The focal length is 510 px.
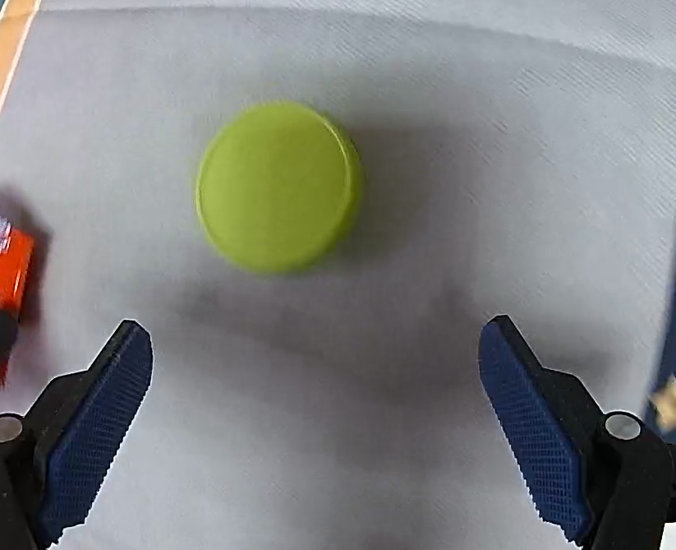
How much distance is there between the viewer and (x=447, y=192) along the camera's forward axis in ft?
0.495

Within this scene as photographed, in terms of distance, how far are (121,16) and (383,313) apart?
0.178 meters

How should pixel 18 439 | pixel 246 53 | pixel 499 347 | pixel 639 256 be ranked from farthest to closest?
pixel 246 53 > pixel 639 256 > pixel 499 347 > pixel 18 439

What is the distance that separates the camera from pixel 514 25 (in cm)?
14.6

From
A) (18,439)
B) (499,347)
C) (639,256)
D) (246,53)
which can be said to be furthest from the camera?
(246,53)

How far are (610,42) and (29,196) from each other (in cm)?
25.1

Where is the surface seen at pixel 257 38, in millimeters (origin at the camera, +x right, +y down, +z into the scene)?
(-30, -89, 174)

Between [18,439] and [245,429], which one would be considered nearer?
[18,439]

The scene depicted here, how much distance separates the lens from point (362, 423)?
15.5 cm

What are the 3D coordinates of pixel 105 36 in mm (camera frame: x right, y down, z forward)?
(-109, -108, 199)

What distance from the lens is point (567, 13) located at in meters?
0.141

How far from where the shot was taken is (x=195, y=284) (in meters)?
0.175

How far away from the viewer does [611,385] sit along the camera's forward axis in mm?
134

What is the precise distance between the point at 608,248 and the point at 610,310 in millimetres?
18

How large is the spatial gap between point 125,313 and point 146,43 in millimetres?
115

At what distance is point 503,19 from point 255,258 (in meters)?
0.114

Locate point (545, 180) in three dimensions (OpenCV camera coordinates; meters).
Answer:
(0.063, -0.027, 0.142)

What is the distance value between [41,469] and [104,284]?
129 mm

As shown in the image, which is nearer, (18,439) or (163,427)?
(18,439)

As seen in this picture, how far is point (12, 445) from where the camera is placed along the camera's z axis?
0.229 ft

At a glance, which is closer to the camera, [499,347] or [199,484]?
[499,347]

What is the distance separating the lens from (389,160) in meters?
0.157

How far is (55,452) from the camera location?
0.072m
